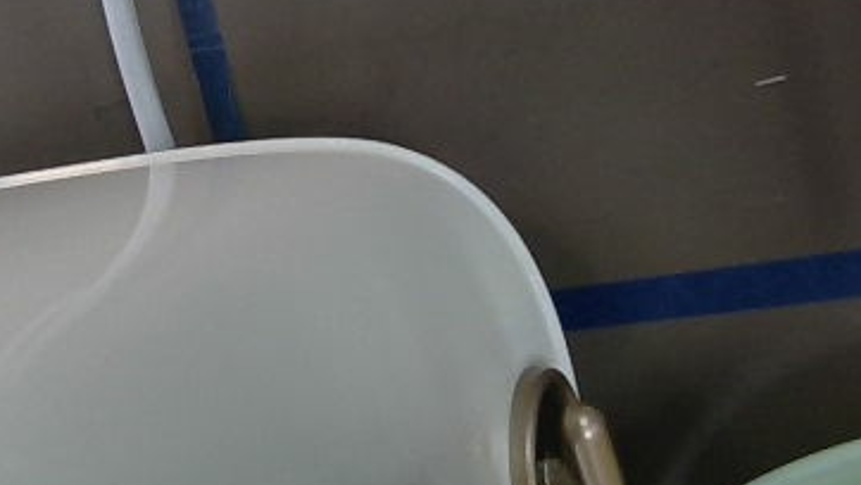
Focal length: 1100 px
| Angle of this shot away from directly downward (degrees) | 26 |
